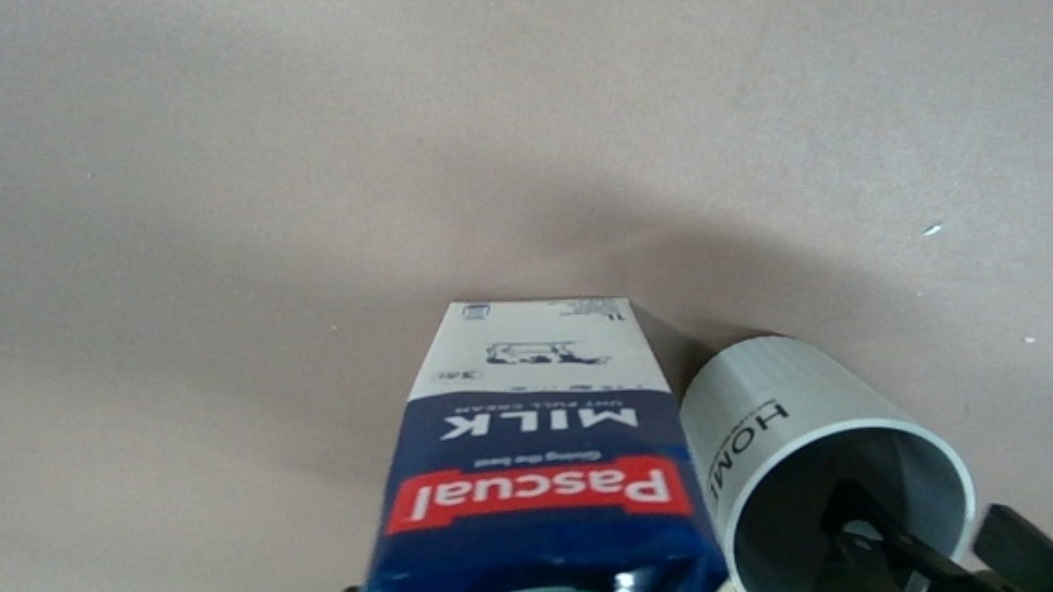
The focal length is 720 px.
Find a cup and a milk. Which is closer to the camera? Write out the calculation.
Cup: pixel (785, 417), depth ≈ 22.4 cm
Milk: pixel (535, 463), depth ≈ 15.0 cm
Compare the depths: 15.0 < 22.4
Closer to the camera: milk
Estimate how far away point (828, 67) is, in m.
0.268
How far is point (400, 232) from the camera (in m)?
0.282
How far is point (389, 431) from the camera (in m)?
0.311
